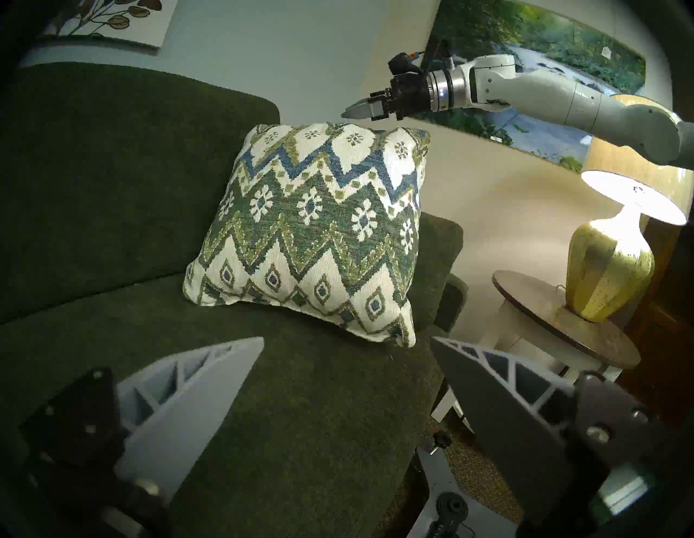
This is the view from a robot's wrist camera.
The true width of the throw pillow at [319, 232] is 0.363 metres.
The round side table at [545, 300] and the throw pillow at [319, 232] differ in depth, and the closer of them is the throw pillow.
